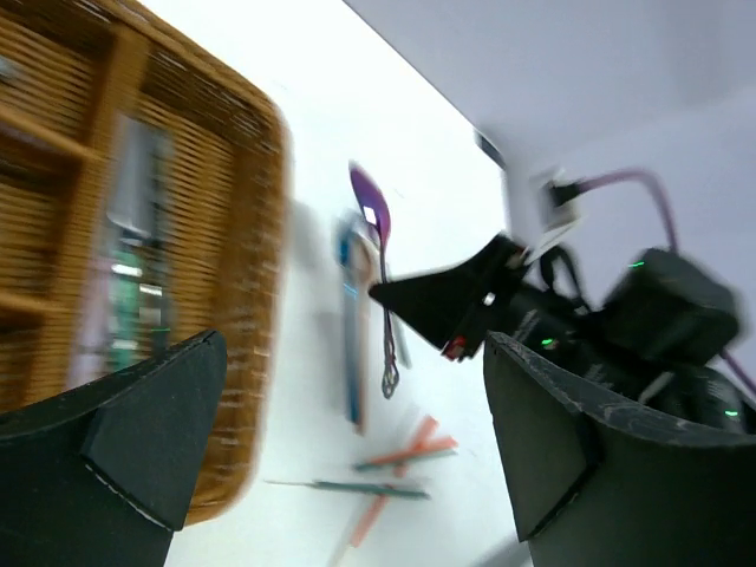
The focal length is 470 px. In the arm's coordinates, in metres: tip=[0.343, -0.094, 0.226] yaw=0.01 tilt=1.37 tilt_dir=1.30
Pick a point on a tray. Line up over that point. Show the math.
Tray: pixel (242, 226)
Spot straight below the gripper: (69, 385)
Error right in the picture ≈ 0.082 m
Error up in the picture ≈ 0.127 m
Picture right, in the arm's axes = (cos(yaw), sin(yaw)) = (cos(0.01), sin(0.01)) = (1.000, 0.010)
Picture up, in the arm's axes = (-sin(yaw), cos(yaw)) = (-0.010, 1.000)
Move = error right · picture right + error up · picture up = 0.082 · (1.000, 0.010) + 0.127 · (-0.010, 1.000) = (0.081, 0.128) m
Goal = tip + move = (0.343, -0.094) + (0.081, 0.128) = (0.424, 0.034) m
Length of the move = √(0.081² + 0.128²) = 0.151 m
Already lined up (within 0.02 m)? 0.151 ≥ 0.02, so no
